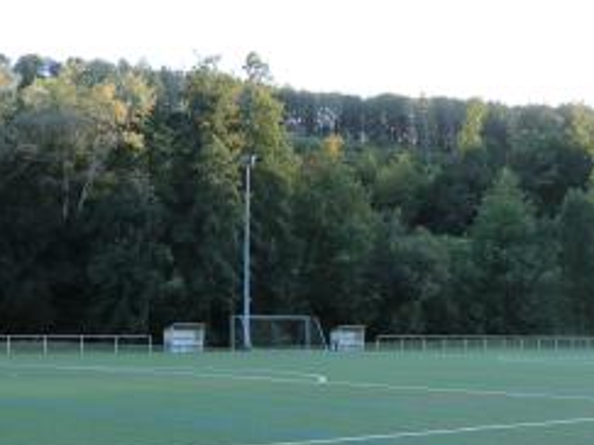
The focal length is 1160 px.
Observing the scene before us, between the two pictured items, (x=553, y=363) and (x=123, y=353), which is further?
(x=123, y=353)

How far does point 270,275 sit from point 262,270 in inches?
21.5

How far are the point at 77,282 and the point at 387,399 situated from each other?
42626 mm

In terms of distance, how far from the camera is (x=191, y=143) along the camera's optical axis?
64.2m

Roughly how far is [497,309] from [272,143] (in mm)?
18611

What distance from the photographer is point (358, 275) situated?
6744 cm

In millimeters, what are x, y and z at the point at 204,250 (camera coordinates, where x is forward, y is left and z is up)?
(60985, 4750, -1482)

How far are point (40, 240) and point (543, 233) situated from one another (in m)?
33.7

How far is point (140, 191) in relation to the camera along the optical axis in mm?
60378

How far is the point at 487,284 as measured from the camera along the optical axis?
73.8m

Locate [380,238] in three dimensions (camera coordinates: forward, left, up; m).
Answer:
(69.58, -4.98, -0.95)

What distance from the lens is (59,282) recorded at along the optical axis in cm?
6107

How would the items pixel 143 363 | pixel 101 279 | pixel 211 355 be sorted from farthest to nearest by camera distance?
pixel 101 279
pixel 211 355
pixel 143 363

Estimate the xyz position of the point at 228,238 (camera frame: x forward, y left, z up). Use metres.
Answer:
(61.94, 3.55, -0.86)

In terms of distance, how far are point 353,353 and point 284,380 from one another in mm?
23178

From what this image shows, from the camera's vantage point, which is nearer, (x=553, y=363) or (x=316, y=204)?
(x=553, y=363)

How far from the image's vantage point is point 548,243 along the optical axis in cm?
7644

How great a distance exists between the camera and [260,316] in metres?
57.6

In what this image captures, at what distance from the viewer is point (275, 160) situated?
216ft

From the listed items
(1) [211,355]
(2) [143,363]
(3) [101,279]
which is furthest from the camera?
(3) [101,279]

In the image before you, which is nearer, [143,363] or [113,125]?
[143,363]

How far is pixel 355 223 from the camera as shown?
225ft

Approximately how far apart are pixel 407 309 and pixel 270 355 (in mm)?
23144
